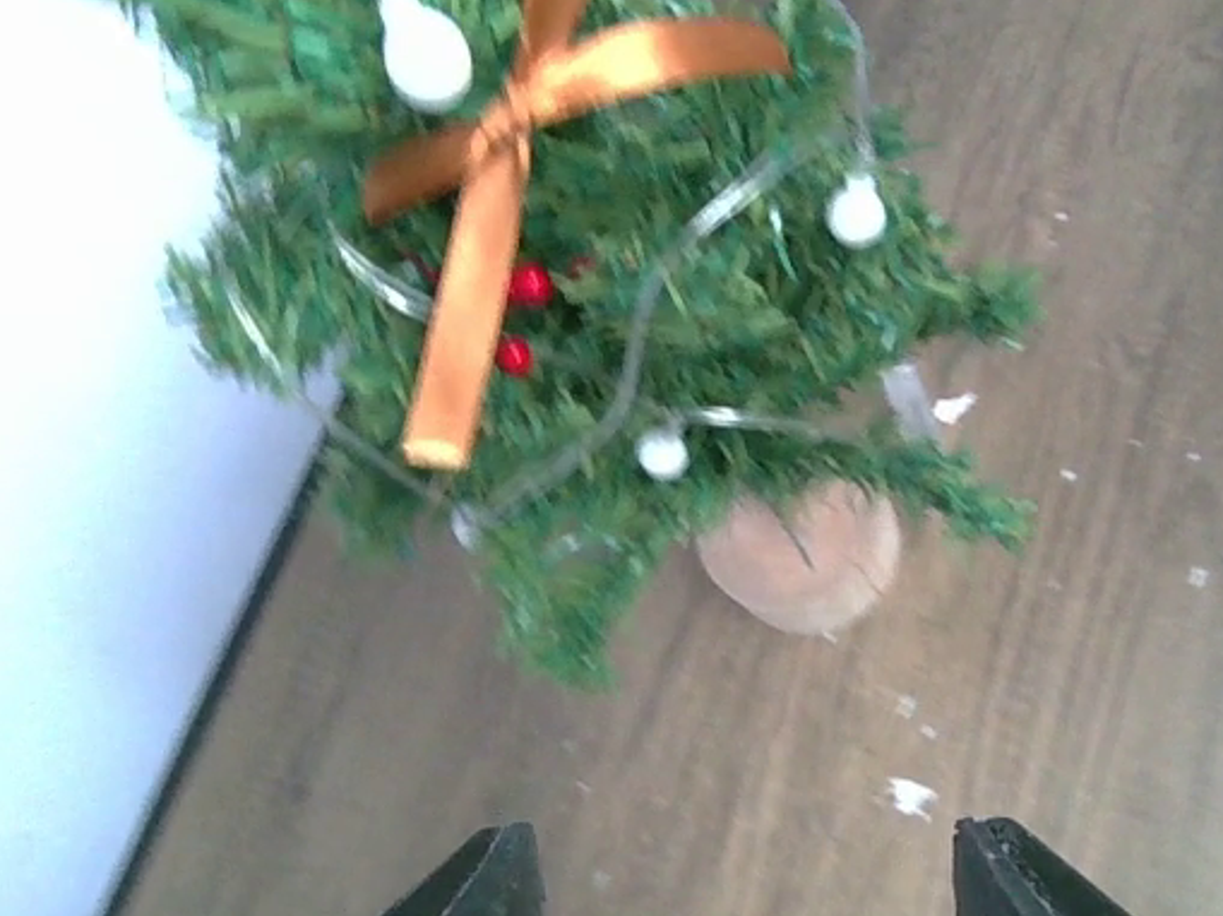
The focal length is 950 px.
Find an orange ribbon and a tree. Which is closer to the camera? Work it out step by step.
Orange ribbon: at (637, 58), depth ~ 19.8 cm
Tree: at (774, 323), depth ~ 23.5 cm
Compare the depths: 19.8 < 23.5
Closer to the camera: orange ribbon
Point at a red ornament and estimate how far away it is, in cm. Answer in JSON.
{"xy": [529, 287], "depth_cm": 22.1}
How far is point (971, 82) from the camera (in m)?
0.58
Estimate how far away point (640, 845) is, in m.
0.49
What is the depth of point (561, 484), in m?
0.29
